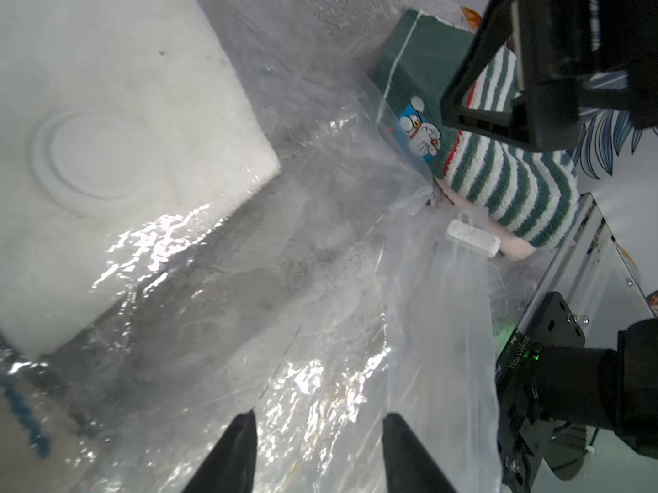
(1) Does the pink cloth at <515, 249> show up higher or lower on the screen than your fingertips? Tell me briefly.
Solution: The pink cloth at <515, 249> is higher in the image.
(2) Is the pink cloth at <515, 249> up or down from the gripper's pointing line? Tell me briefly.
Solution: It's down.
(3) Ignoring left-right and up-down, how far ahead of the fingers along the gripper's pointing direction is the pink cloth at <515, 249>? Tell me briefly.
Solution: Around 21.3 centimeters to go.
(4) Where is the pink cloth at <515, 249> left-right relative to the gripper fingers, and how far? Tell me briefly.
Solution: 19.1 centimeters right, roughly.
